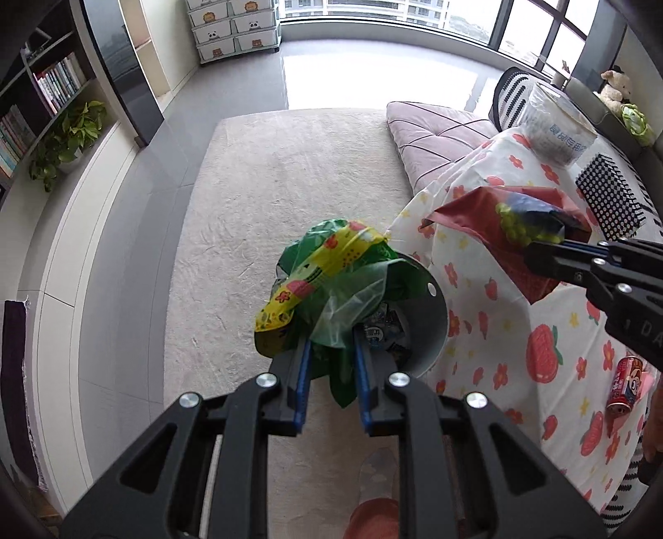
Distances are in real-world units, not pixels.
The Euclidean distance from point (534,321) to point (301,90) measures 143.1 centimeters.
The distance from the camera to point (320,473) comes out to 48.9 centimeters.
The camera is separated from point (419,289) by 12.5 centimeters.
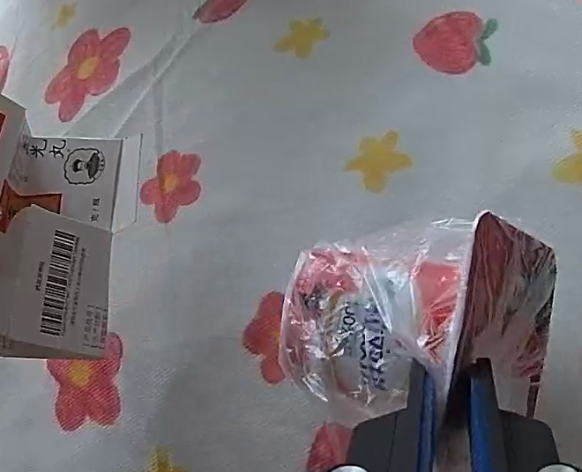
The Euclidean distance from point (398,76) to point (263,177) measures 7.1 centimeters.
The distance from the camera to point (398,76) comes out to 22.0 centimeters.
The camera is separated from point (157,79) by 27.8 centimeters.
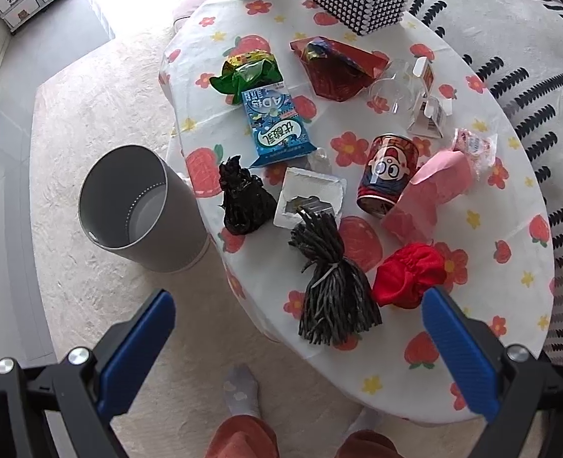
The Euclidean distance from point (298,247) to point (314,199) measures 6.5 centimeters.
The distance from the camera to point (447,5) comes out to 47.1 centimeters.
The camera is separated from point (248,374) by 70.1 centimeters.
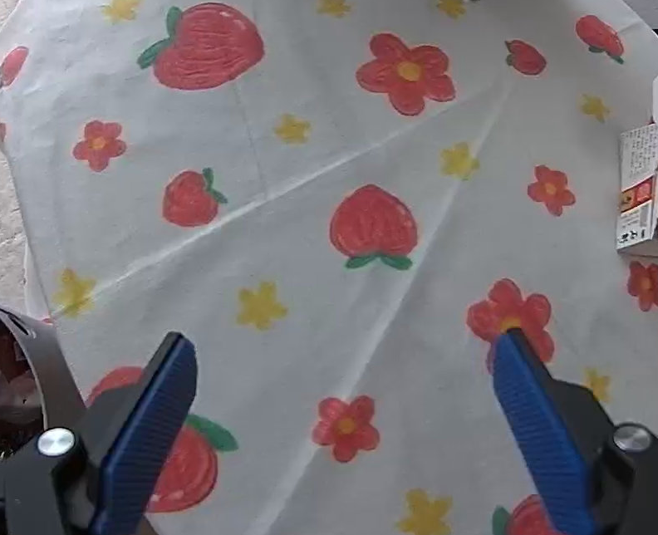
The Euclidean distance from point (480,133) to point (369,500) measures 23.0 centimeters.
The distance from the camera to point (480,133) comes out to 31.1 centimeters.
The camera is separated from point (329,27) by 32.3 centimeters.
